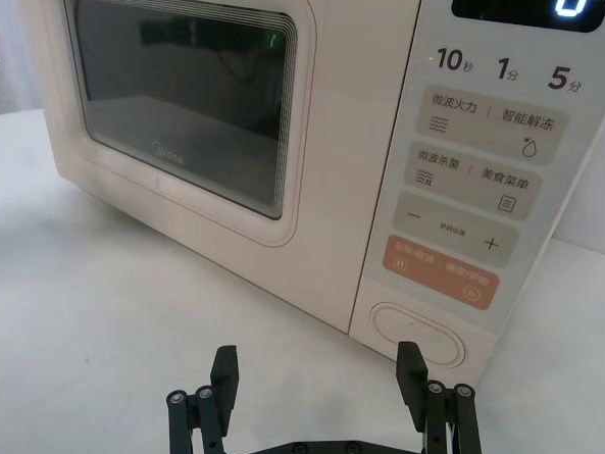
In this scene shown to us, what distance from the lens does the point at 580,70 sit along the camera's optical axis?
141 millimetres

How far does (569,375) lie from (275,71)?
0.891 ft

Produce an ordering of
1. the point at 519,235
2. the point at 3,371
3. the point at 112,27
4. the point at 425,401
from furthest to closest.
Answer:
the point at 112,27, the point at 3,371, the point at 519,235, the point at 425,401

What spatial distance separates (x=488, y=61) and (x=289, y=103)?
0.102 metres

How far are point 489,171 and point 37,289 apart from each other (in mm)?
304

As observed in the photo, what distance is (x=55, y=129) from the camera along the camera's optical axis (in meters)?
0.370

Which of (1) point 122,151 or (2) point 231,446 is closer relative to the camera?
(2) point 231,446

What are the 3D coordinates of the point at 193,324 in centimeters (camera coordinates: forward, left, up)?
(27.4, 7.5, -6.7)

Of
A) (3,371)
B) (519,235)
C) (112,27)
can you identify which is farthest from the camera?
(112,27)

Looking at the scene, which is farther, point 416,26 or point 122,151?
point 122,151

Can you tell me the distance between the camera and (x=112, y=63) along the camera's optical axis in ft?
0.971

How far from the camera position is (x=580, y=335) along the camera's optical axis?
0.302 m

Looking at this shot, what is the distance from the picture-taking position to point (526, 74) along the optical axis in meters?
0.150

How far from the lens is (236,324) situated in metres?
0.278

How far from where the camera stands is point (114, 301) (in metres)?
0.285

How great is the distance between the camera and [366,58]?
0.600 feet

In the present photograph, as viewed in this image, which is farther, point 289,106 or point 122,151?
point 122,151

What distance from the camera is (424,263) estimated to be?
0.205 meters

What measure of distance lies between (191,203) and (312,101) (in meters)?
0.137

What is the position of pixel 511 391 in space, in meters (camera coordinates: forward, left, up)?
(0.254, -0.132, -0.104)

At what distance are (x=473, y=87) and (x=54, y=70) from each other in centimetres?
33.6

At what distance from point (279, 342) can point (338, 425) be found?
0.067m

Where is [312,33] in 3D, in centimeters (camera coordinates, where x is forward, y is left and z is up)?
(19.3, -0.5, 9.4)
